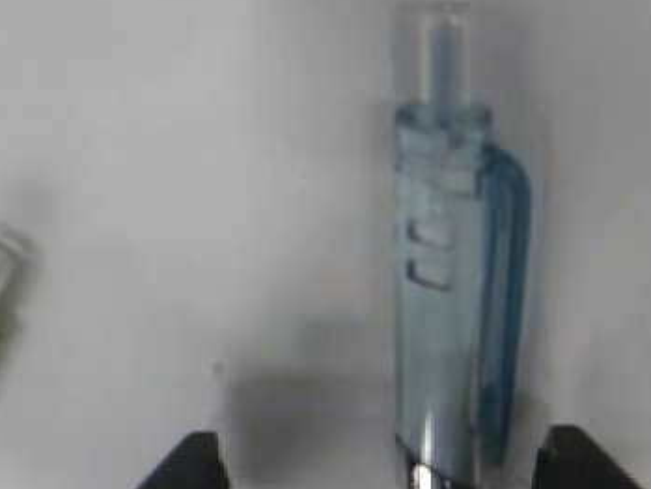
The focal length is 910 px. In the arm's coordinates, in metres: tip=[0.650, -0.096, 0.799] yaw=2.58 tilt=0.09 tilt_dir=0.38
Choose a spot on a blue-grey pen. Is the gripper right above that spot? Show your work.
Blue-grey pen: at (461, 187)
Spot straight below the gripper: (376, 439)
Gap right in the image ≈ 0.009 m
Gap up in the image ≈ 0.039 m
Image right, in the arm's axes = (cos(yaw), sin(yaw)) = (cos(2.58), sin(2.58)) = (-0.846, 0.533)
Image up, in the arm's axes = (-sin(yaw), cos(yaw)) = (-0.533, -0.846)
Move = gap right × image right + gap up × image up = 0.009 × (-0.846, 0.533) + 0.039 × (-0.533, -0.846) = (-0.028, -0.028) m
New position = tip + move = (0.650, -0.096) + (-0.028, -0.028) = (0.622, -0.124) m
Length of the move = √((-0.028)² + (-0.028)²) = 0.040 m
Lined up (within 0.02 m)? 0.040 ≥ 0.02, so no
